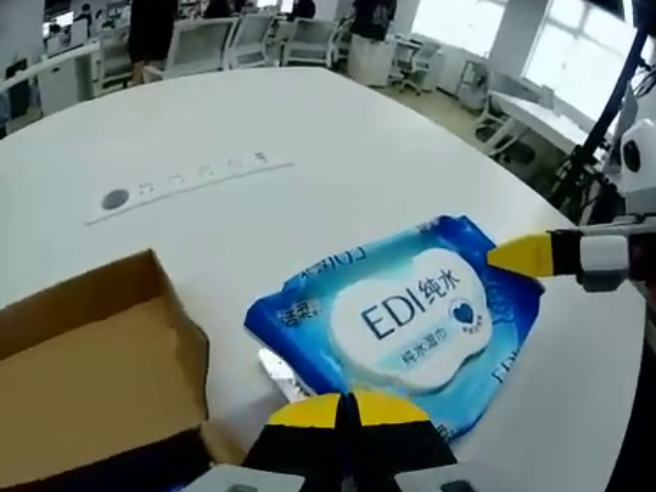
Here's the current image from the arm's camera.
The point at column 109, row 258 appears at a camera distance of 24.8 cm.
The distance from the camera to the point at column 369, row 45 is 294.7 cm.
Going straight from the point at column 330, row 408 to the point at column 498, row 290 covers 14.1 cm.
